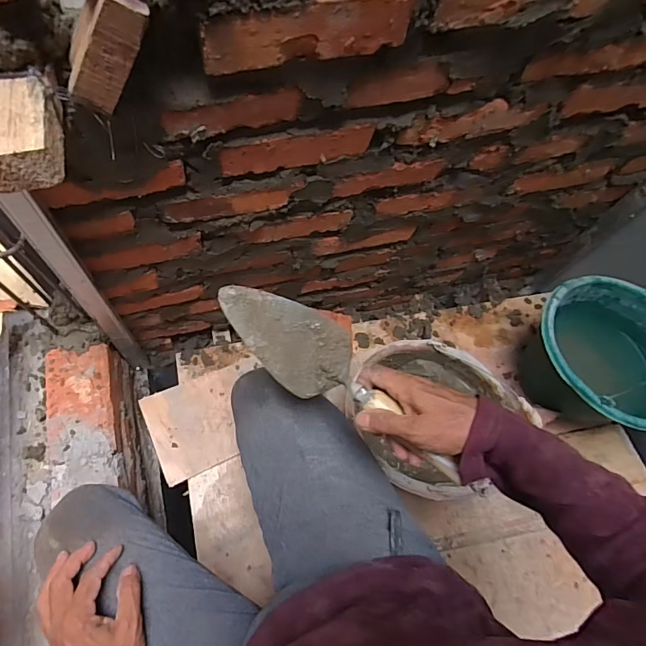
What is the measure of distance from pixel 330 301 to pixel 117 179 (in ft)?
1.76

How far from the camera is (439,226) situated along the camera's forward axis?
2.481 ft

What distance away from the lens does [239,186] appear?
1.695 feet

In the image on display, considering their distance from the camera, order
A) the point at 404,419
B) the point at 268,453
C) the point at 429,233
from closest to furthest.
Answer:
the point at 404,419, the point at 268,453, the point at 429,233

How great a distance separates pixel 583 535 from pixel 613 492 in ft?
0.14

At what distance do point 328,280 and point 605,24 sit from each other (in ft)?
1.59

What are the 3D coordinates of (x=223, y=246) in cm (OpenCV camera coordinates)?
(-15.1, -11.2, 61.2)

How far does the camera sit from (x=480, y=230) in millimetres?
815

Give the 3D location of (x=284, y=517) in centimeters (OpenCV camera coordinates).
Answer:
(-5.1, 23.9, 51.2)

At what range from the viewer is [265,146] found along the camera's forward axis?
0.47 meters

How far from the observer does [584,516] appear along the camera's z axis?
36.9cm

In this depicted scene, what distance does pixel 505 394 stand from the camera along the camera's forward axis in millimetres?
721

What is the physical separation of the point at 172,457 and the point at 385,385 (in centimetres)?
49.0

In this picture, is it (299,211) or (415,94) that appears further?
(299,211)

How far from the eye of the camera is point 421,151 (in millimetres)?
569

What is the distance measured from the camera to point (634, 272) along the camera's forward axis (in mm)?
921

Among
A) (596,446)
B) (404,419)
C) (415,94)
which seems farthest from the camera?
(596,446)

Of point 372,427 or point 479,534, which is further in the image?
point 479,534

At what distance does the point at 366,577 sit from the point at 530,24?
56.3cm

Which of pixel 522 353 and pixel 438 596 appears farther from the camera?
pixel 522 353

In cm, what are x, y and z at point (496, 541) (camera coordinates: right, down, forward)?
(29.5, 38.4, 79.0)

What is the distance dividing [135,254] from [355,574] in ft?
1.56

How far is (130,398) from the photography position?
0.78 m
